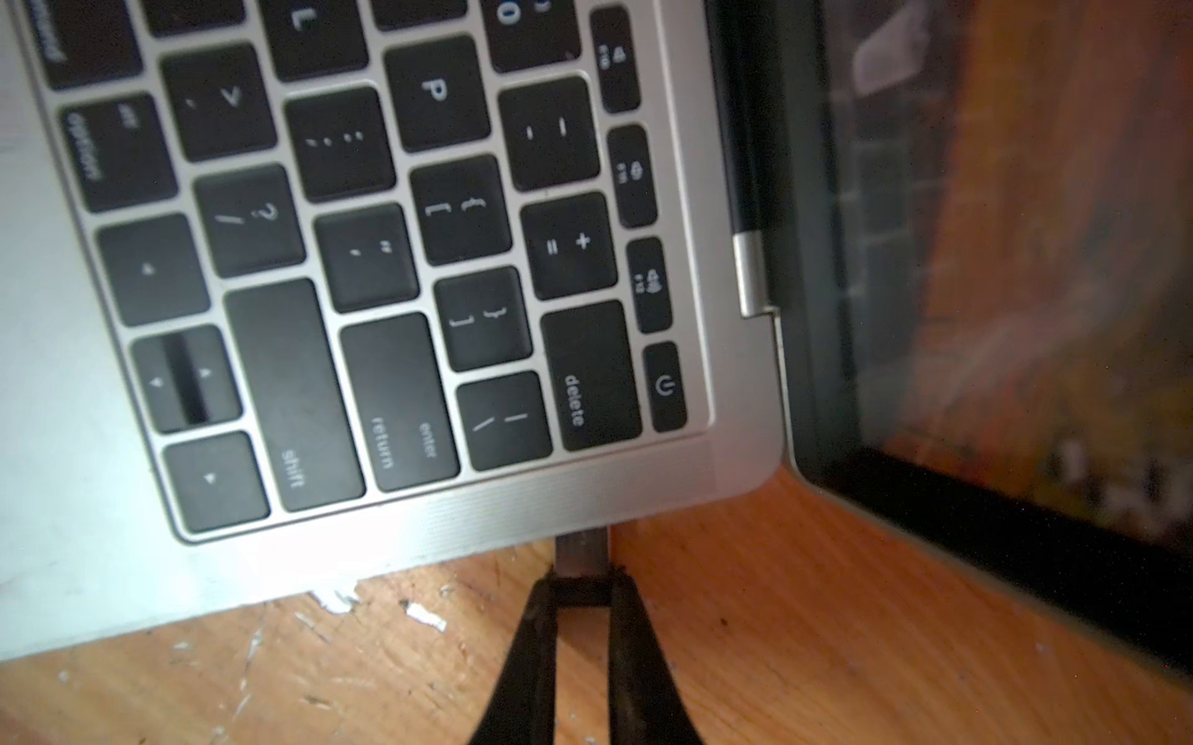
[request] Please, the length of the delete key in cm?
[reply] 2.6 cm
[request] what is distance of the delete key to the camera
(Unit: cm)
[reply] 8.2 cm
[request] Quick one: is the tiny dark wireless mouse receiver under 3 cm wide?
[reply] yes
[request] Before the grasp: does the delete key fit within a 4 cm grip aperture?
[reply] yes
